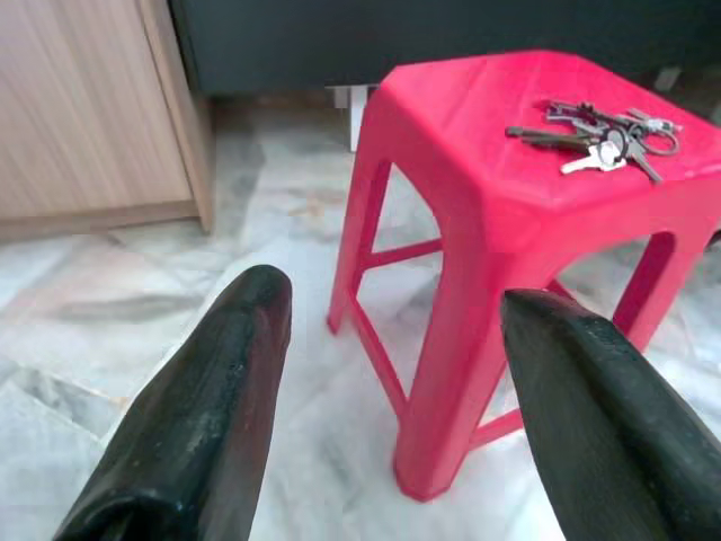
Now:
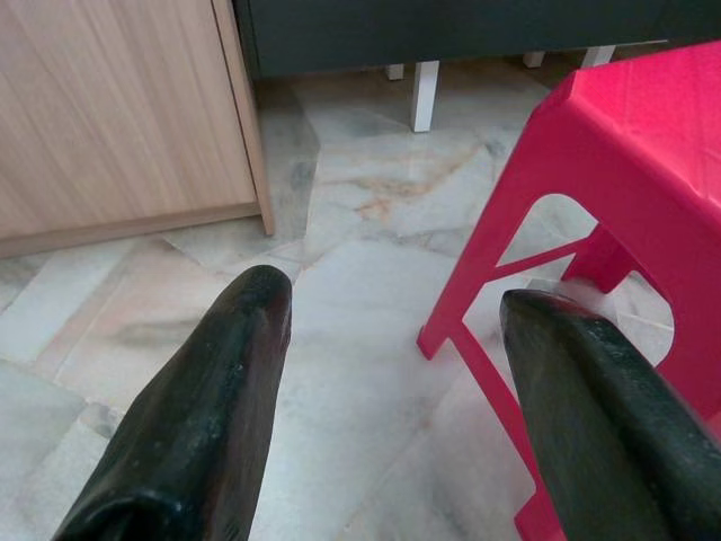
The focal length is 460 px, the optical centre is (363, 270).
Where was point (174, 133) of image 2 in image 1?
[115, 133]
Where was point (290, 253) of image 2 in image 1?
[224, 247]
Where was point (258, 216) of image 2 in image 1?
[198, 216]
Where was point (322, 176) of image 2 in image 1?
[263, 186]
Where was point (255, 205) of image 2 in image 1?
[192, 204]
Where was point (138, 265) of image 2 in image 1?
[84, 255]
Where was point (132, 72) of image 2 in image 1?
[77, 79]
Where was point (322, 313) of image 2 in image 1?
hidden
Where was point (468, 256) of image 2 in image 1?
[347, 228]
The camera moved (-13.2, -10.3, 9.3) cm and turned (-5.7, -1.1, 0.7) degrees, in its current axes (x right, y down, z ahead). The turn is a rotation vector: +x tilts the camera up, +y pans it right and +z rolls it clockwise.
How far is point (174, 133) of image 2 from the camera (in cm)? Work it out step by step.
Match in image 1: (115, 133)
Lens distortion: small
Corrected for the turn = (115, 133) rotated by (5.7, 1.1, -0.7) degrees = (116, 86)
Shift in x = 116 − 174 = -58 px
Pixels from centre = 116 − 363 = -247 px
Depth = (focal length × move right − pixels from centre × move ahead) ÷ shift = (460 × (-13.2) − (-247) × 9.3) ÷ (-58) = (-6072 − (-2297.1)) ÷ (-58) = -3774.9 ÷ (-58) = 65.1 cm
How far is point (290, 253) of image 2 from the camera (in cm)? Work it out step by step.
Match in image 1: (224, 247)
Lens distortion: small
Corrected for the turn = (224, 247) rotated by (5.7, 1.1, -0.7) degrees = (232, 203)
Shift in x = 232 − 290 = -58 px
Pixels from centre = 232 − 363 = -131 px
Depth = (focal length × move right − pixels from centre × move ahead) ÷ shift = (460 × (-13.2) − (-131) × 9.3) ÷ (-58) = (-6072 − (-1218.3)) ÷ (-58) = -4853.7 ÷ (-58) = 83.7 cm
